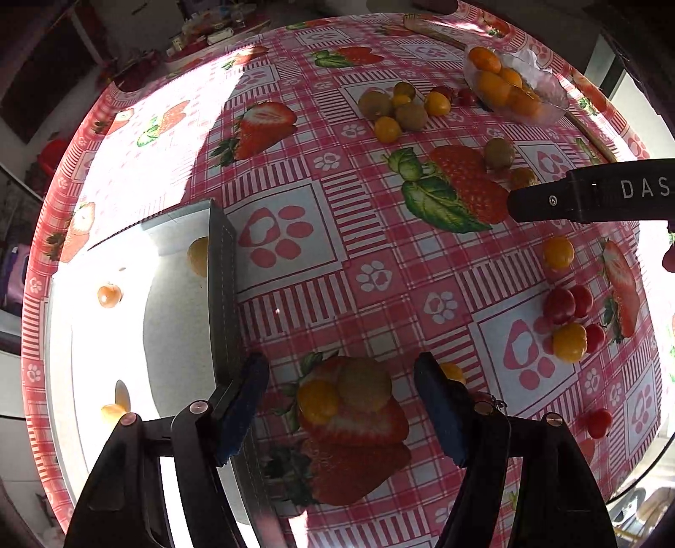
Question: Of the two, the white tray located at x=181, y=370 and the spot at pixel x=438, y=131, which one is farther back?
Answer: The spot at pixel x=438, y=131.

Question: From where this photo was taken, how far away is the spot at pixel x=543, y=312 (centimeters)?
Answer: Approximately 12.7 centimeters.

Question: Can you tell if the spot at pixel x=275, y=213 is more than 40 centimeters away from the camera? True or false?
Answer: False.

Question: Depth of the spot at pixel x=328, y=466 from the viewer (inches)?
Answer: Approximately 4.5 inches.

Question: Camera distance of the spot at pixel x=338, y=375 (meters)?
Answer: Approximately 0.117 meters.

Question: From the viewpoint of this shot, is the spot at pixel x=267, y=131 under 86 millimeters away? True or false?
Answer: False.

